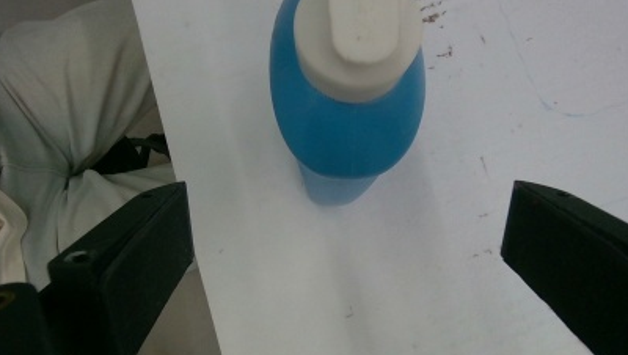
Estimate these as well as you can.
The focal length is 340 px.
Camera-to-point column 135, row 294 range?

about 6.9 cm

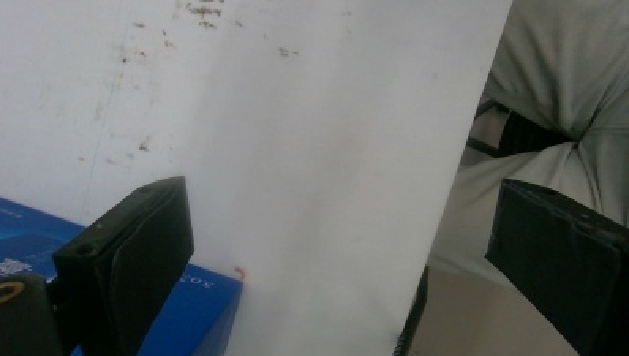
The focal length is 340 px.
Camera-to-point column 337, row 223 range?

about 28.8 cm

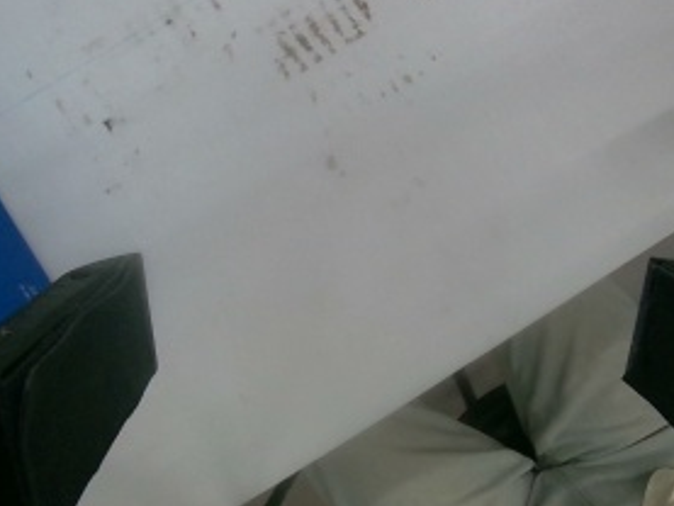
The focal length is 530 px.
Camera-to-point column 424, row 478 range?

about 48.8 cm

